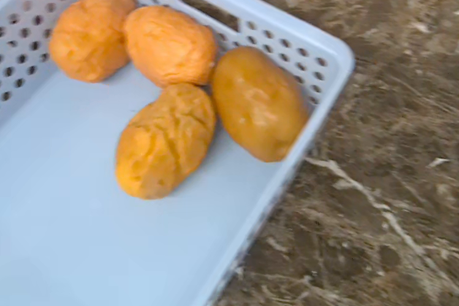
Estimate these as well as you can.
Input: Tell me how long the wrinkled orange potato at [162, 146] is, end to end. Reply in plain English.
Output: Probably 86 mm.
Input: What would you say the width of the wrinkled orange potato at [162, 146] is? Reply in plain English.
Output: I'd say 56 mm.
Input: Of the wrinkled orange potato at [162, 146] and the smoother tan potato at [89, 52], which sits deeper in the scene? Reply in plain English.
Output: The smoother tan potato, by depth.
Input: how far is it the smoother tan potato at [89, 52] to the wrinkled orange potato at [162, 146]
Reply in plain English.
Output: roughly 110 mm
